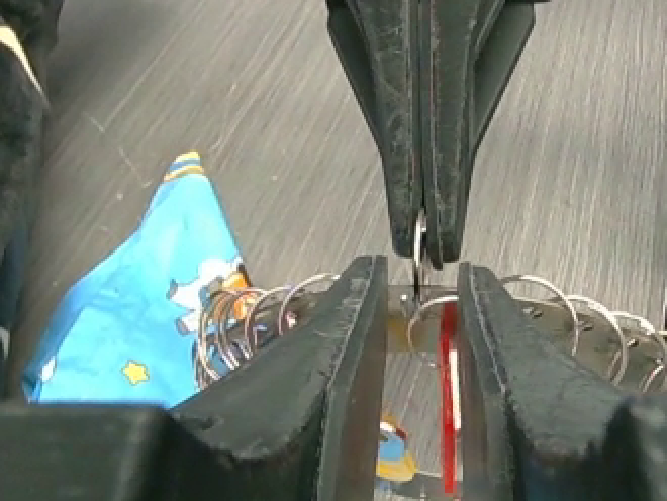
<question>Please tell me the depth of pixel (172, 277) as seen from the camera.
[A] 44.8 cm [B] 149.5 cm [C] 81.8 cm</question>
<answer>A</answer>
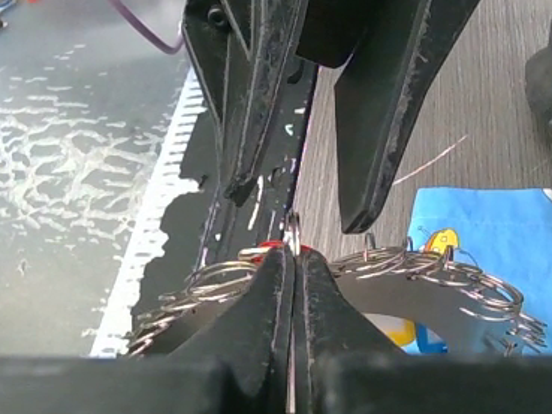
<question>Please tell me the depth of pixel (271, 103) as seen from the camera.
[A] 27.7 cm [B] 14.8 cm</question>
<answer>B</answer>
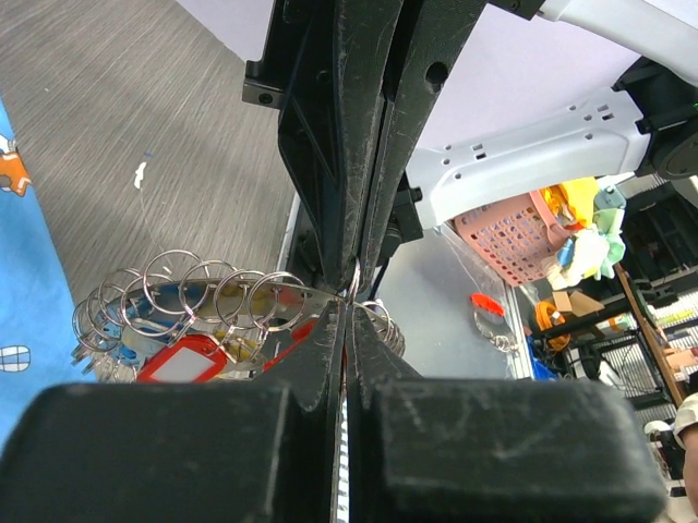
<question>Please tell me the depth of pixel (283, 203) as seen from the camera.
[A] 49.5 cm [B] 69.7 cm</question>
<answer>A</answer>
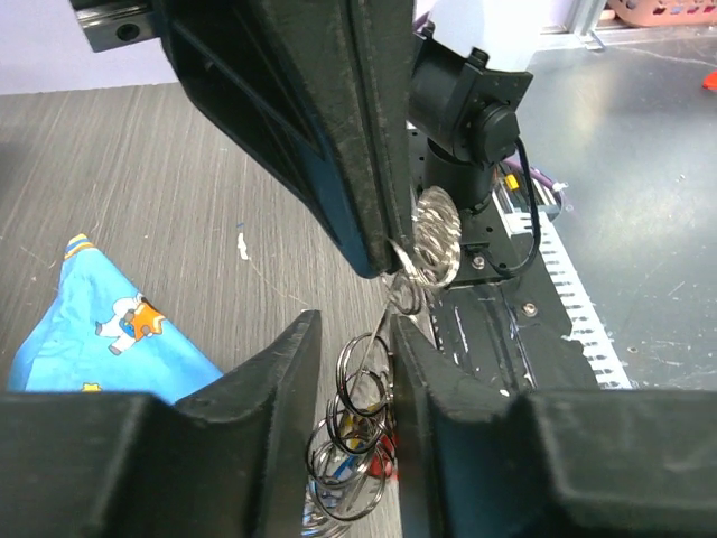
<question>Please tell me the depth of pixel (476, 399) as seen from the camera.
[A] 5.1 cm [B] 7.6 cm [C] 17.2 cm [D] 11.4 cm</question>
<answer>B</answer>
